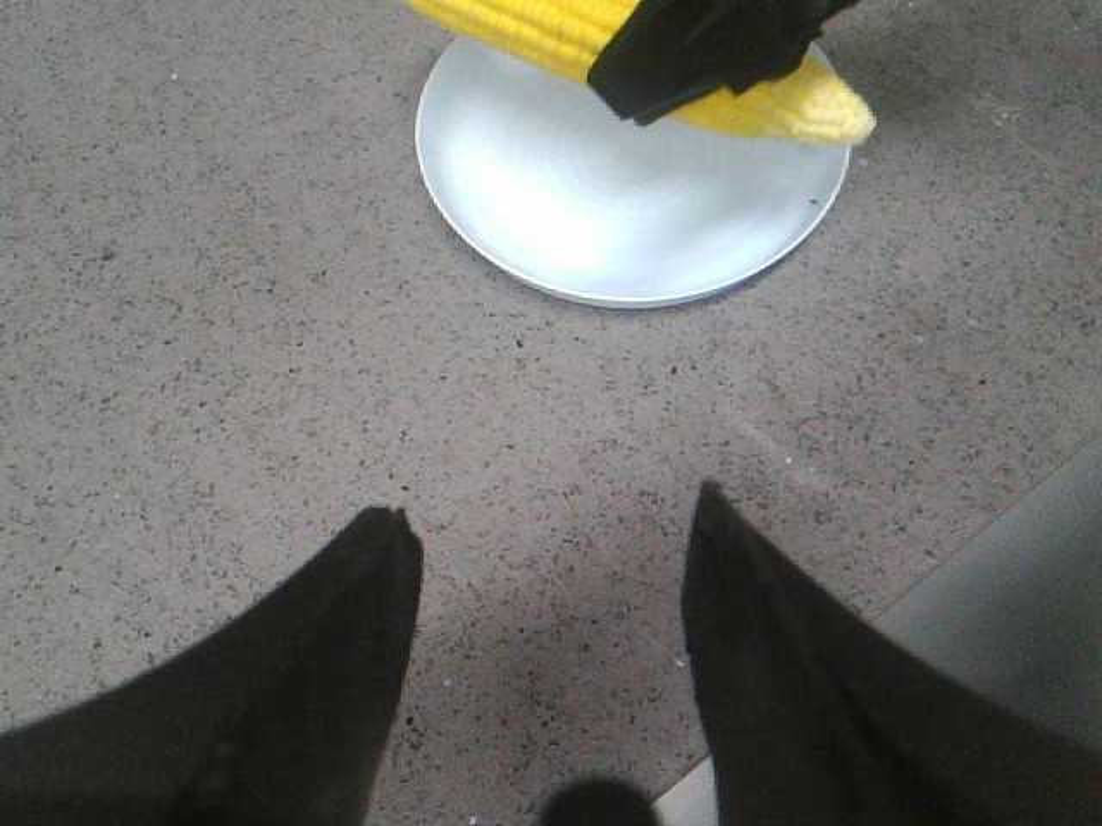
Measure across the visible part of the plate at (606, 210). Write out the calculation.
Real span ~ 16.2 cm
Opposite edges: (417, 140), (793, 248)
Span in pixels = sqrt((793 - 417)**2 + (248 - 140)**2) = 391 px
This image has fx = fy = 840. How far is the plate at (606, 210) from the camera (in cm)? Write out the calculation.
Distance = focal length * real span / span in pixels = 840 * 16.2 / 391 = 34.8 cm
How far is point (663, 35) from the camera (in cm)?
27.0
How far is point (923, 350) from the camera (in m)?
0.327
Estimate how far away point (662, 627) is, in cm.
28.4
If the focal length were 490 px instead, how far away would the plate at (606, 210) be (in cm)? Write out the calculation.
Distance = focal length * real span / span in pixels = 490 * 16.2 / 391 = 20.3 cm
